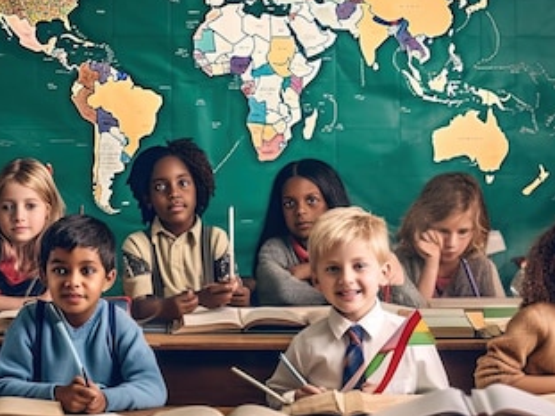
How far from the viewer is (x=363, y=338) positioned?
333 cm

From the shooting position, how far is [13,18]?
580cm

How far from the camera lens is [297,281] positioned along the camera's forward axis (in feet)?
14.7

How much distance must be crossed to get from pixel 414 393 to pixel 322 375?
0.69ft

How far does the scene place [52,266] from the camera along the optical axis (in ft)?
10.9

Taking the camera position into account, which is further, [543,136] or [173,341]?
[543,136]

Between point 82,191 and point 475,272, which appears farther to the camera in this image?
point 82,191

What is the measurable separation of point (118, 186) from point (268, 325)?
2001 mm

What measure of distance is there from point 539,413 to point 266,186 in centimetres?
338

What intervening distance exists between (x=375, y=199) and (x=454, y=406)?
10.9 feet

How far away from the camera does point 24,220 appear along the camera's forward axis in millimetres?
4368

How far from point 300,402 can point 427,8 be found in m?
3.22

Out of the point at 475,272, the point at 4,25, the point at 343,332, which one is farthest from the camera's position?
the point at 4,25

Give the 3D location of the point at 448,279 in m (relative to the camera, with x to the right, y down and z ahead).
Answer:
(0.53, 0.22, 4.63)

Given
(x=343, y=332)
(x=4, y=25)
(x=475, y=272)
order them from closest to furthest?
(x=343, y=332) → (x=475, y=272) → (x=4, y=25)

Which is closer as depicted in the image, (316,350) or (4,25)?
(316,350)

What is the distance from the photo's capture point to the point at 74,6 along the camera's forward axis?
5.82m

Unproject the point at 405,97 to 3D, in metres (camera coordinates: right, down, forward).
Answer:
(0.50, -0.43, 5.85)

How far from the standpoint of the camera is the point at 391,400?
9.63ft

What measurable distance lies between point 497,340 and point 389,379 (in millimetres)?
361

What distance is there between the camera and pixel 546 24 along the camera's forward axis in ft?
19.4

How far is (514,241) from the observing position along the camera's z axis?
5.92 meters

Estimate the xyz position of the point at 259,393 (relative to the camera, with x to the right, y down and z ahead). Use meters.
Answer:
(-0.05, 0.49, 3.91)
